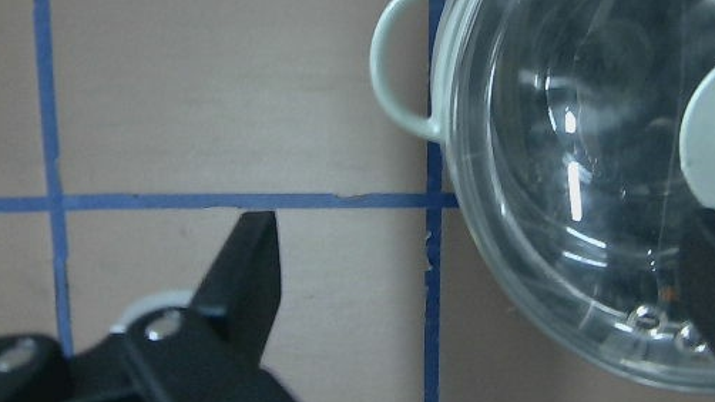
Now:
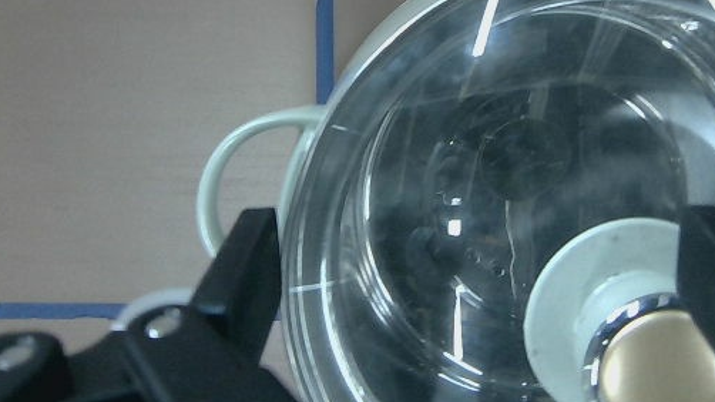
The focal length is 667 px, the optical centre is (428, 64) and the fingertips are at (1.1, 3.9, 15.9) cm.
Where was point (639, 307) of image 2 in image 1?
out of view
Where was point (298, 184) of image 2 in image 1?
[463, 42]
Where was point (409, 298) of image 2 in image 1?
[537, 178]
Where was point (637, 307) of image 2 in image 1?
out of view
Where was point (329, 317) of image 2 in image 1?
[497, 184]
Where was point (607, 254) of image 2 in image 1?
out of view
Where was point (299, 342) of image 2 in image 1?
[475, 207]
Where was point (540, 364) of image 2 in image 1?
[694, 173]
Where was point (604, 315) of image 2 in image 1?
out of view
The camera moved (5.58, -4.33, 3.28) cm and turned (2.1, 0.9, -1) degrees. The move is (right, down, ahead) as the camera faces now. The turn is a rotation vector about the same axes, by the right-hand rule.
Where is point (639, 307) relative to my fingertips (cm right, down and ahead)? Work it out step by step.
Same point in image 1: out of view, so can't triangulate
Depth by eye ≈ 18.1 cm
Right of the camera = (x - centre x) · depth / focal length = (639 - 428) · 18.1 / 667 = 5.7 cm
Down from the camera = (y - centre y) · depth / focal length = (307 - 64) · 18.1 / 667 = 6.6 cm
From the fingertips = (right, down, depth) - fingertips = (5.7, 6.6, 18.1) - (1.1, 3.9, 15.9) = (4.6, 2.7, 2.2) cm
Between the fingers? no
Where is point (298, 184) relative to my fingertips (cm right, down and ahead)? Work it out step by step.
Same point in image 1: (463, 42)
Lens distortion: small
Corrected for the turn = (463, 42) rotated by (-2.1, -0.9, 1) degrees = (453, 67)
Shift in x = 453 - 298 = 155 px
Pixels from centre = 453 - 428 = 25 px
Depth = (focal length · move right - pixels from centre · move ahead) / shift = (667 · 5.58 - 25 · 3.28) / 155 = (3721.86 - 82) / 155 = 3639.86 / 155 = 23.5 cm
Right of the camera = (x - centre x) · depth / focal length = (298 - 428) · 23.5 / 667 = -4.6 cm
Down from the camera = (y - centre y) · depth / focal length = (184 - 64) · 23.5 / 667 = 4.2 cm
From the fingertips = (right, down, depth) - fingertips = (-4.6, 4.2, 23.5) - (1.1, 3.9, 15.9) = (-5.7, 0.3, 7.6) cm
Between the fingers? no
